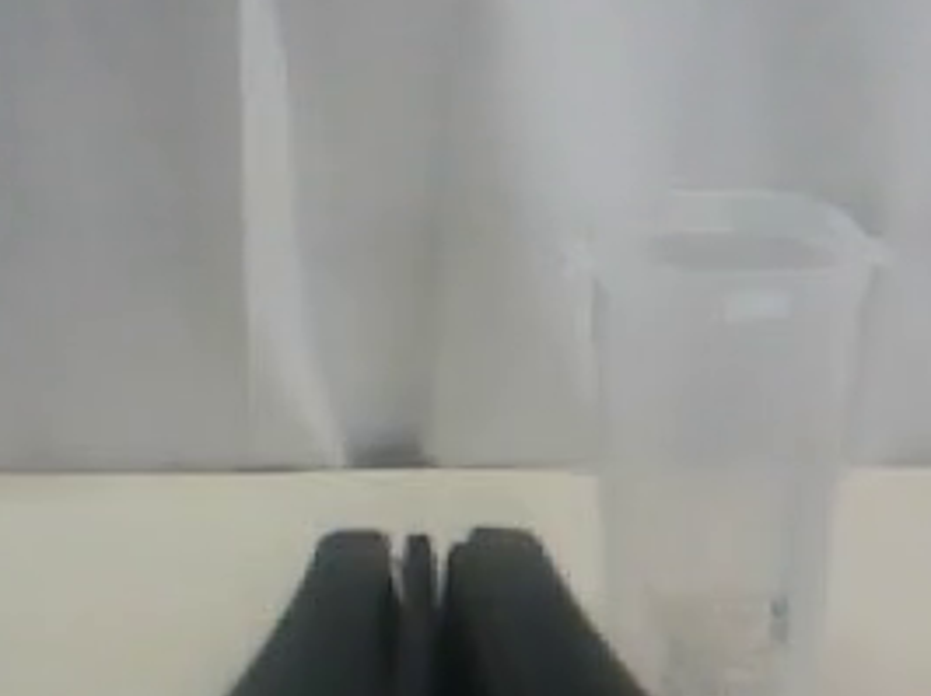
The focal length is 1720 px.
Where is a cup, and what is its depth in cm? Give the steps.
Location: (726, 299)
Opposite edges: (601, 468), (830, 501)
Apparent size = √((830 − 601)² + (501 − 468)²) = 231 px
True size ≈ 6.5 cm
Distance from the camera = focal length × true size / apparent size = 1720 × 6.5 / 231 = 48.4 cm
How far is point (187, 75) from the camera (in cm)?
65.1
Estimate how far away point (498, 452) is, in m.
0.724
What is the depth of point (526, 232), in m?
0.684
